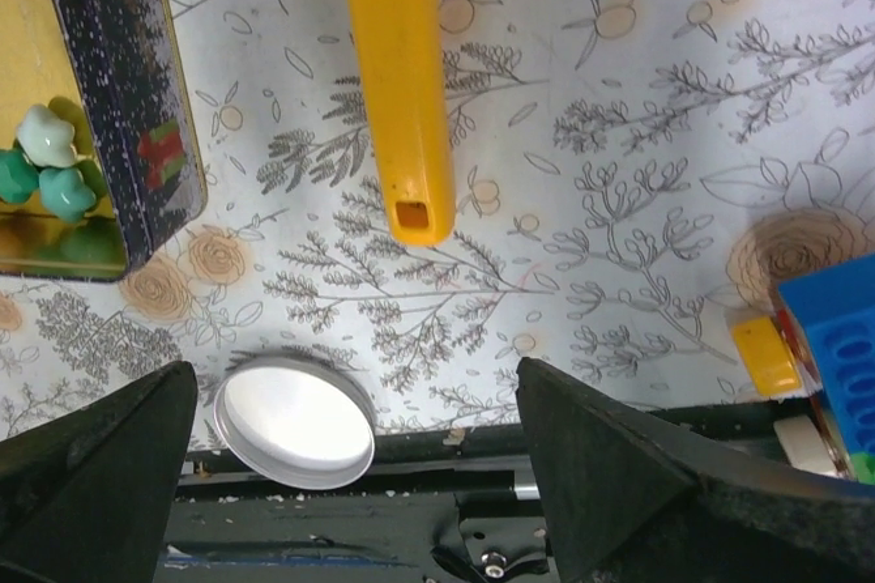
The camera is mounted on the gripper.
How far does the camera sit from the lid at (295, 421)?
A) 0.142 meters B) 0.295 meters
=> B) 0.295 meters
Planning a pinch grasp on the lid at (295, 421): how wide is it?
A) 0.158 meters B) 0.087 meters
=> B) 0.087 meters
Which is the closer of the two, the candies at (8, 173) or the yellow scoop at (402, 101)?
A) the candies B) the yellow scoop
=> B) the yellow scoop
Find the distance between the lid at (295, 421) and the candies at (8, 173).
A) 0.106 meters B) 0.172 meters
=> B) 0.172 meters
